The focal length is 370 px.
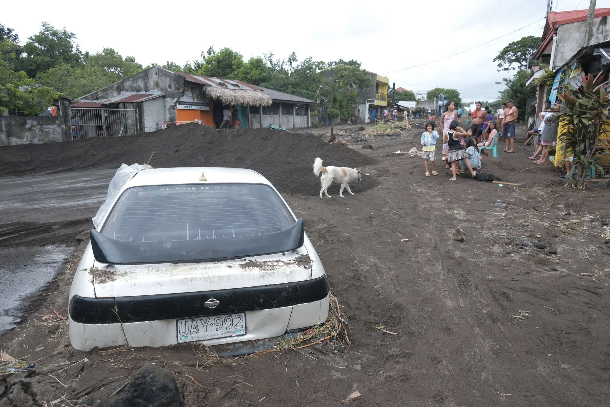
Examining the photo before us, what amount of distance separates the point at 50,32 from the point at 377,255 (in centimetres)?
4629

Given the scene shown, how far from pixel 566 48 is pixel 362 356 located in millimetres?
16995

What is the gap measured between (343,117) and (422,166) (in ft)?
104

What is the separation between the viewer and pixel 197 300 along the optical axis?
2262mm

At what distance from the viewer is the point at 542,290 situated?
3881 millimetres

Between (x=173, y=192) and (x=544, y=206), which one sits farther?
(x=544, y=206)

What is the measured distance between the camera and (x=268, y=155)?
39.9ft

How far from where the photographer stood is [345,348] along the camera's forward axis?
2.79m

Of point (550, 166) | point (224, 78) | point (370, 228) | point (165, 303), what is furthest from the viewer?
point (224, 78)

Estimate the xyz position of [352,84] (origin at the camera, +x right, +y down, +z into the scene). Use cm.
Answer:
(526, -1332, 4116)

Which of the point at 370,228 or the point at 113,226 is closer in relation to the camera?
the point at 113,226

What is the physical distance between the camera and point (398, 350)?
9.44 ft

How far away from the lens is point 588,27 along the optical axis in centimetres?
1298

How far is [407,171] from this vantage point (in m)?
11.5

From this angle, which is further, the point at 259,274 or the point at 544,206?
the point at 544,206

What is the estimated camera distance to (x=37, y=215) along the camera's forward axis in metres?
7.03

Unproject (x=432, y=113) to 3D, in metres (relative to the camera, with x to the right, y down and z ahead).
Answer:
(20.64, -14.65, 59.94)

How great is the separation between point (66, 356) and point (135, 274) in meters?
0.76

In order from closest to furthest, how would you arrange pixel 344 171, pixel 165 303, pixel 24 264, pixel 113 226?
1. pixel 165 303
2. pixel 113 226
3. pixel 24 264
4. pixel 344 171

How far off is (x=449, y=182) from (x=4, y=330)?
30.6 ft

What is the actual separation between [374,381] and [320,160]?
6.02m

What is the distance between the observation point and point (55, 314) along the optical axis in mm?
3557

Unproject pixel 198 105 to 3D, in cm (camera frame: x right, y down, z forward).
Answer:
(-645, -595, 2231)
